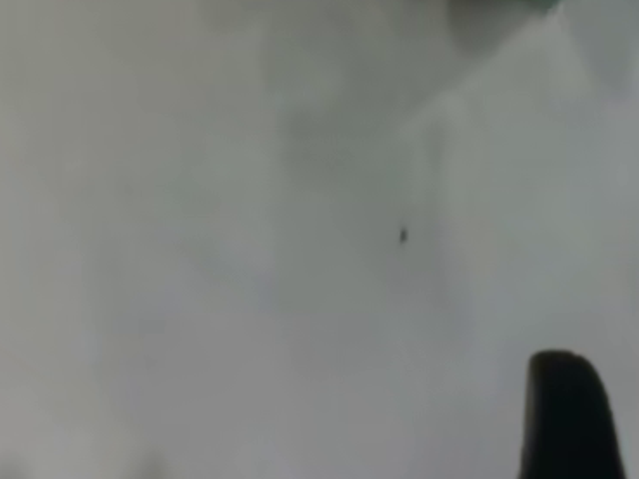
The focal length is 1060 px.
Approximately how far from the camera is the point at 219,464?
0.447m

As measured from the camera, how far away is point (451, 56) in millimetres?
529

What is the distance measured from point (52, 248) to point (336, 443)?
14.5 cm

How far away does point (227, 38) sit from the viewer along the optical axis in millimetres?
489

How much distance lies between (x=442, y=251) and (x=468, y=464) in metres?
0.098

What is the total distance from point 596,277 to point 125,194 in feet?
0.773

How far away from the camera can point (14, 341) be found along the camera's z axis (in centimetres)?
43.0

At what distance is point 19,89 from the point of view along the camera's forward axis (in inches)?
17.81

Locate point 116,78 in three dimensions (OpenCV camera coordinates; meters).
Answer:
(-0.088, -0.070, 0.467)

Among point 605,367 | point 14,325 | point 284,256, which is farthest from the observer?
point 605,367

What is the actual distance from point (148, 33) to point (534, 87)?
199 mm

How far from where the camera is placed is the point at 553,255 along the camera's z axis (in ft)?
1.713

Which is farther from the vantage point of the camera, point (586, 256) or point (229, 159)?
point (586, 256)

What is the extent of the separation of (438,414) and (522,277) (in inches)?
3.19

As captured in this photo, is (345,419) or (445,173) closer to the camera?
(345,419)

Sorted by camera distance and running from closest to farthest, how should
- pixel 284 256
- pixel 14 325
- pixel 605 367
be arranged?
pixel 14 325, pixel 284 256, pixel 605 367

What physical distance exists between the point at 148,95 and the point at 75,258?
0.079 m

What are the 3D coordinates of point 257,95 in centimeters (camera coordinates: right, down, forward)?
(-2.9, -6.6, 48.8)

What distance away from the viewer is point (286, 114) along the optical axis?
0.491 m

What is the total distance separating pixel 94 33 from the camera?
1.536 ft

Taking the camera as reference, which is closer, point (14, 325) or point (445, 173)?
point (14, 325)

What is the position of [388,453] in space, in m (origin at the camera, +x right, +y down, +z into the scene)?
(0.031, 0.095, 0.472)

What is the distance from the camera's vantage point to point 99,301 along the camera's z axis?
0.444 m
